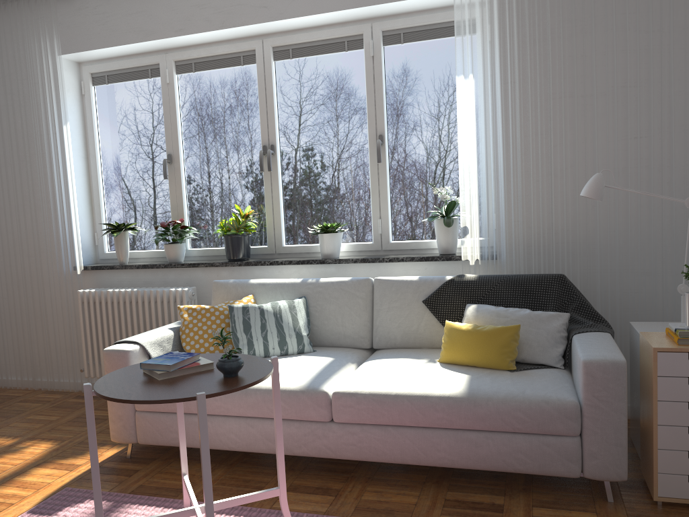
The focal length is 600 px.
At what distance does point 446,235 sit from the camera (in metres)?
3.62

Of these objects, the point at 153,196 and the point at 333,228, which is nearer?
the point at 333,228

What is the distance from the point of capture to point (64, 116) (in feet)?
13.8

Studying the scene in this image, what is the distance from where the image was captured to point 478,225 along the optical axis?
11.3 feet

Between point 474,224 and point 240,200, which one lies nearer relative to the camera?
point 474,224

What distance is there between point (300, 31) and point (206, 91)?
0.81m

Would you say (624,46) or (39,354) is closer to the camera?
(624,46)

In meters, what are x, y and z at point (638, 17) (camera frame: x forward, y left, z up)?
(3.11, -1.53, 1.31)

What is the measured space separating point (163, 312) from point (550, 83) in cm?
279

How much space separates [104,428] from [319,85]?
256cm

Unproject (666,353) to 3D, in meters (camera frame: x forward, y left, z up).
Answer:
(2.28, -1.23, -0.32)

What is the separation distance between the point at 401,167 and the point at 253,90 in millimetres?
1182

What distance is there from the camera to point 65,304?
4.38m

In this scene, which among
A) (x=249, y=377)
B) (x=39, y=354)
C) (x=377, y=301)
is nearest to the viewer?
(x=249, y=377)

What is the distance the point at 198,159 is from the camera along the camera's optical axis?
4304 millimetres

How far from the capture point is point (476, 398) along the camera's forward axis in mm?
2489

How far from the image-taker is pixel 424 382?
2.64 m

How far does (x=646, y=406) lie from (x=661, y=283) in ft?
3.23

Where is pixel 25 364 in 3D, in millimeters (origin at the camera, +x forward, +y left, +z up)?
(4537, 2423, -727)

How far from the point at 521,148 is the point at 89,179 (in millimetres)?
3185

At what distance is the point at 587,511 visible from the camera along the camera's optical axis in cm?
234

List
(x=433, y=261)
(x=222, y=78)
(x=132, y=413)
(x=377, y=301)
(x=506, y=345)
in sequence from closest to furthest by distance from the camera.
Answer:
(x=506, y=345)
(x=132, y=413)
(x=377, y=301)
(x=433, y=261)
(x=222, y=78)

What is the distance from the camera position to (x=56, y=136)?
4.26 meters
